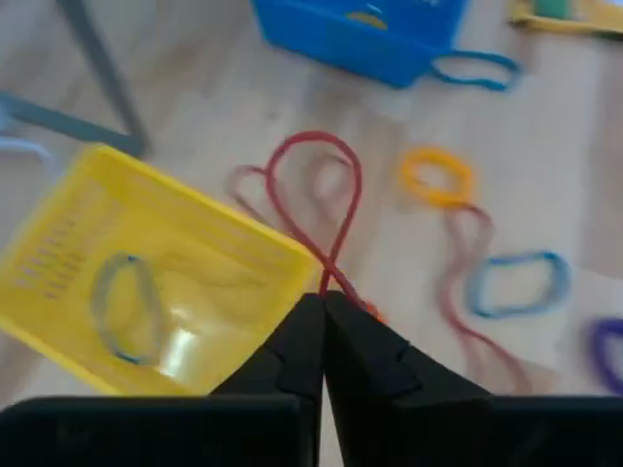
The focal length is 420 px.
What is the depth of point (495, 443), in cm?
3.6
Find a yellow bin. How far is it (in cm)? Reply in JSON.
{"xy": [234, 273], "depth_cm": 27.9}
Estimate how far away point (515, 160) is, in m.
0.314
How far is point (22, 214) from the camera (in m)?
0.295
